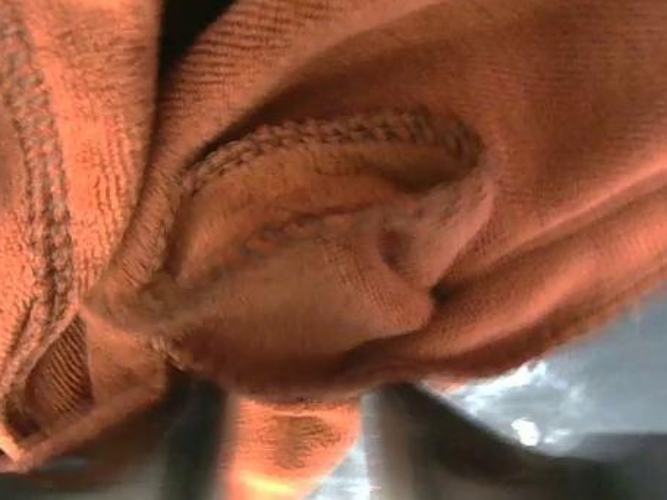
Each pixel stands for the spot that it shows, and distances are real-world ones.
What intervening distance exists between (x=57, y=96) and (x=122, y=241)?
0.088 ft

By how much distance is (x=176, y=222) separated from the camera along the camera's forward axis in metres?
0.102

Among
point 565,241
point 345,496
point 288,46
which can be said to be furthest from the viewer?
point 345,496

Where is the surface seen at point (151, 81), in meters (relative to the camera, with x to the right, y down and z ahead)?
(-0.028, -0.026, 0.090)

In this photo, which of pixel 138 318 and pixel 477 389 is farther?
pixel 477 389

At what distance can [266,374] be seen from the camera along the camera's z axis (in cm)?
11.4

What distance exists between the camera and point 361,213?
99mm

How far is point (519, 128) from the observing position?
103 millimetres

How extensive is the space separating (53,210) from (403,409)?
2.64 inches

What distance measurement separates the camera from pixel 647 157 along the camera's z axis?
101mm

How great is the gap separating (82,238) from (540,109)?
81mm

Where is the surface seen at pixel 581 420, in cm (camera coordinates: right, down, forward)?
(6.6, 4.6, 15.4)

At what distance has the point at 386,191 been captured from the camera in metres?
0.101

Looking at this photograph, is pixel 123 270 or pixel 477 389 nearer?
pixel 123 270

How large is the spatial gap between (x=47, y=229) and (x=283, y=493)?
0.086 meters

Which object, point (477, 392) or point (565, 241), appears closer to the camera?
point (565, 241)

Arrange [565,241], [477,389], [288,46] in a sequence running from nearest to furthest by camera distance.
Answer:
[288,46], [565,241], [477,389]

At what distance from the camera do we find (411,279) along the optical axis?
0.359 ft

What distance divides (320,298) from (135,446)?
4.2 cm

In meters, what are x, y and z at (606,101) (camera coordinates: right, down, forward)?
(0.046, -0.025, 0.101)

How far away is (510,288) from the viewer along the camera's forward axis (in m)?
0.117

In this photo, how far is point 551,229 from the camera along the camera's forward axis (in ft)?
0.372

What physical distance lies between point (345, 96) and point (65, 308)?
2.42 inches
